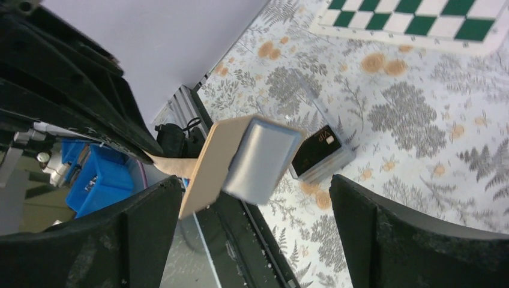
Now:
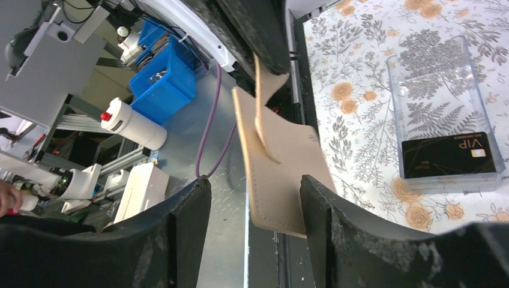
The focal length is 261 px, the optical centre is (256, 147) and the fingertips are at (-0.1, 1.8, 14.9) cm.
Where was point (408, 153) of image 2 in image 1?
[294, 159]
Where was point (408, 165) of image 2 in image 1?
[297, 168]
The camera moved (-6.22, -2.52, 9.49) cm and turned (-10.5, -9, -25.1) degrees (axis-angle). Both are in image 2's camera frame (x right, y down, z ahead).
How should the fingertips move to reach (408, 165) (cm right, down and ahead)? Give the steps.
Match in image 1: (297, 168)
Lens distortion: small
Without the rotation = (297, 168) rotated by (10.5, 9, 25.1) degrees = (336, 146)
Shift in x = 336 − 408 = -72 px
Pixels from centre = 336 − 256 = 80 px
Depth = (focal length × move right − pixels from centre × move ahead) ÷ shift = (261 × (-6.22) − 80 × 9.49) ÷ (-72) = (-1623.42 − 759.2) ÷ (-72) = -2382.62 ÷ (-72) = 33.1 cm
Right of the camera = (x − centre x) × depth ÷ focal length = (408 − 256) × 33.1 ÷ 261 = 19.3 cm
Down from the camera = (y − centre y) × depth ÷ focal length = (165 − 147) × 33.1 ÷ 261 = 2.3 cm
Offset = (right, down, depth) − fingertips = (19.3, 2.3, 33.1) − (-0.1, 1.8, 14.9) = (19.4, 0.5, 18.2) cm
Between the fingers? no
